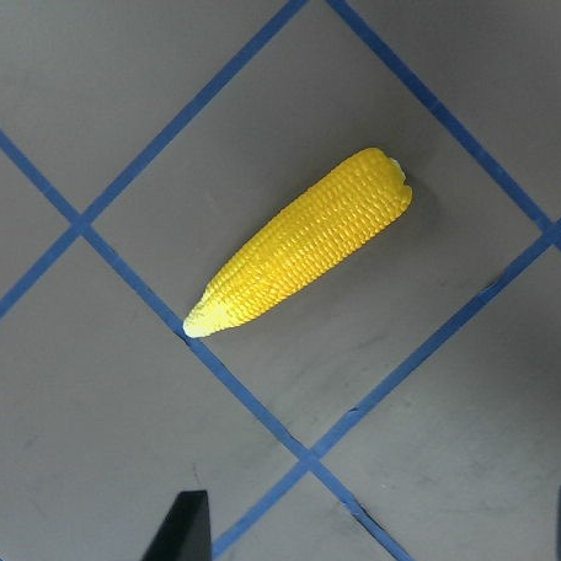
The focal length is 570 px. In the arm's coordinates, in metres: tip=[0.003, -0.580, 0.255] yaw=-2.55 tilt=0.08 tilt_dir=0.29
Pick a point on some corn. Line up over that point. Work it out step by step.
Corn: pixel (362, 196)
Where the gripper would land: (379, 349)
Offset right in the image ≈ -0.010 m
Offset up in the image ≈ 0.105 m
Image right, in the arm's axes = (cos(yaw), sin(yaw)) = (cos(-2.55), sin(-2.55)) = (-0.830, -0.558)
Image up, in the arm's axes = (-sin(yaw), cos(yaw)) = (0.558, -0.830)
Move = offset right × image right + offset up × image up = -0.010 × (-0.830, -0.558) + 0.105 × (0.558, -0.830) = (0.067, -0.082) m
Goal = tip + move = (0.003, -0.580) + (0.067, -0.082) = (0.070, -0.662) m
Distance to move = √(0.067² + (-0.082)²) = 0.106 m
Already lined up (within 0.02 m)? 0.106 ≥ 0.02, so no
